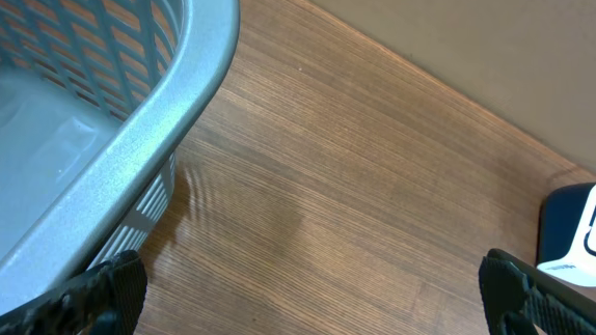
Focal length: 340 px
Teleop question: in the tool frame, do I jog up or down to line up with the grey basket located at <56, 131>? down
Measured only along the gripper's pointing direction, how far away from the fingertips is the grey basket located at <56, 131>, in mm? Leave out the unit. 224
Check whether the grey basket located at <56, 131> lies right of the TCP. no
